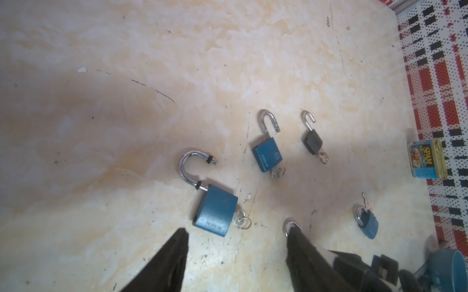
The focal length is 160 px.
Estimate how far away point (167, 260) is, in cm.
7.0
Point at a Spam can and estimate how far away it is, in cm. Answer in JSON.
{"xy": [424, 150], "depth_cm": 43.1}
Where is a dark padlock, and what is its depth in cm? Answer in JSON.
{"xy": [312, 142], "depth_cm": 27.3}
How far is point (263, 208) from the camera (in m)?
0.230
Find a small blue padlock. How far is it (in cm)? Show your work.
Location: (267, 154)
Edges: (262, 110), (269, 170)
Size in pixels = sqrt((269 - 262)**2 + (170 - 110)**2) = 60 px
Physical size ~ 8.2 cm
Depth = focal length * physical size / size in pixels = 160 * 8.2 / 60 = 21.9 cm
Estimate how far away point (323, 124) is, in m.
0.309
